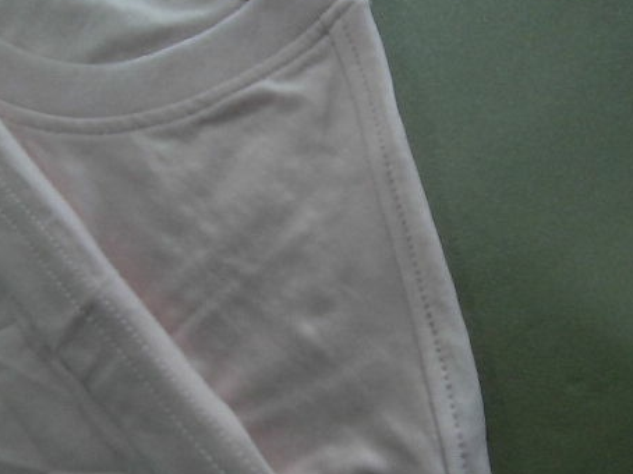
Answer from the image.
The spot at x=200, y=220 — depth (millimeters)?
172mm
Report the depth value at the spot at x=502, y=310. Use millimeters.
155mm
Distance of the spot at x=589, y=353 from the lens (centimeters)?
15.0cm
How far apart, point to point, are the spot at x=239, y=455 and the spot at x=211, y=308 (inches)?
1.5in
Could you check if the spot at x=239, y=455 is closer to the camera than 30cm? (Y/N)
Y
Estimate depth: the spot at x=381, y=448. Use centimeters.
15.2cm
